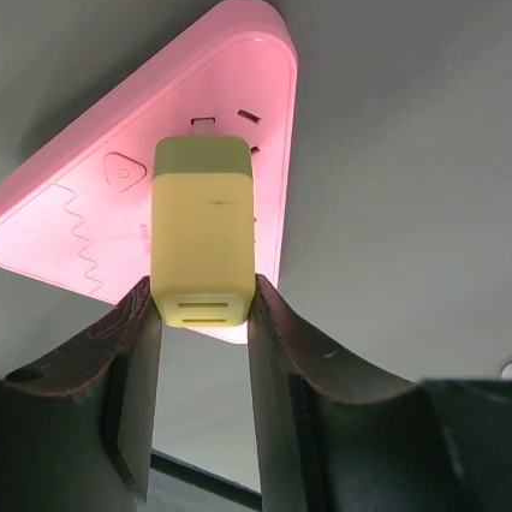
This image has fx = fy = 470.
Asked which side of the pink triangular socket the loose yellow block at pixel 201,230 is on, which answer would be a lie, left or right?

Left.

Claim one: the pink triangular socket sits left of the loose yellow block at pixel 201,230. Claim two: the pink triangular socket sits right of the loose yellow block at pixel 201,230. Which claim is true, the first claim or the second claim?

The first claim.

